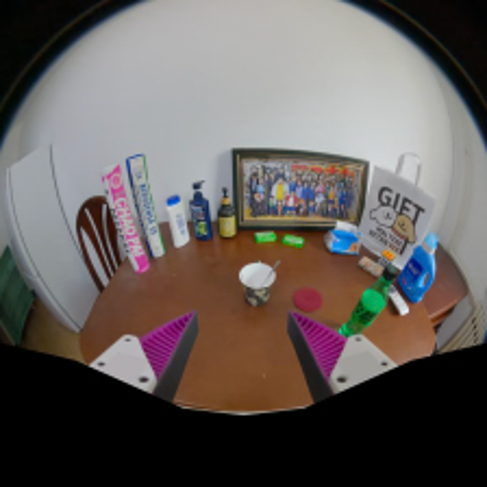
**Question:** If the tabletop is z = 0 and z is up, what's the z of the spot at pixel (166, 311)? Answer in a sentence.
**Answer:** It's 0 mm up.

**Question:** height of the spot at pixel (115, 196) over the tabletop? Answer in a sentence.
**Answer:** It's 304 mm up.

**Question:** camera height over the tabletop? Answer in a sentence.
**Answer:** The camera is at 447 mm.

